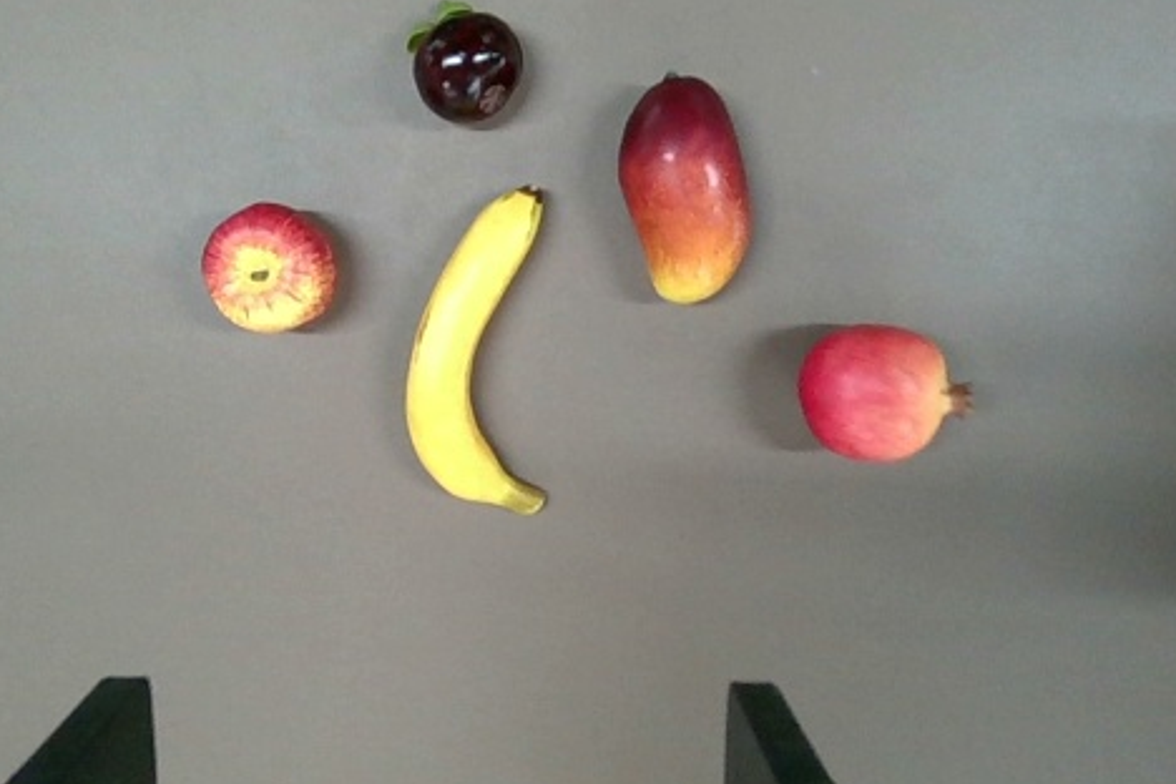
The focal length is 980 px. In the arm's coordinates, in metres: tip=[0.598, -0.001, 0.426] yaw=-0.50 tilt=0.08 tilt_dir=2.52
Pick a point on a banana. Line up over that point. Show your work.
Banana: at (471, 348)
Spot straight below the gripper: (540, 411)
Gap right in the image ≈ -0.038 m
Gap up in the image ≈ 0.041 m
Image right, in the arm's axes = (cos(yaw), sin(yaw)) = (cos(-0.50), sin(-0.50)) = (0.878, -0.479)
Image up, in the arm's axes = (-sin(yaw), cos(yaw)) = (0.479, 0.878)
Move = gap right · image right + gap up · image up = -0.038 · (0.878, -0.479) + 0.041 · (0.479, 0.878) = (-0.014, 0.054) m
Goal = tip + move = (0.598, -0.001) + (-0.014, 0.054) = (0.584, 0.053) m
Length of the move = √((-0.014)² + 0.054²) = 0.056 m
Lined up before the move (within 0.02 m)? 0.056 ≥ 0.02, so no
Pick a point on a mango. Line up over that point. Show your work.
Mango: at (687, 187)
Spot straight below the gripper: (540, 411)
Gap right in the image ≈ 0.081 m
Gap up in the image ≈ 0.126 m
Image right, in the arm's axes = (cos(yaw), sin(yaw)) = (cos(-0.50), sin(-0.50)) = (0.878, -0.479)
Image up, in the arm's axes = (-sin(yaw), cos(yaw)) = (0.479, 0.878)
Move = gap right · image right + gap up · image up = 0.081 · (0.878, -0.479) + 0.126 · (0.479, 0.878) = (0.131, 0.072) m
Goal = tip + move = (0.598, -0.001) + (0.131, 0.072) = (0.729, 0.071) m
Length of the move = √(0.131² + 0.072²) = 0.149 m
Lined up before the move (within 0.02 m)? 0.149 ≥ 0.02, so no
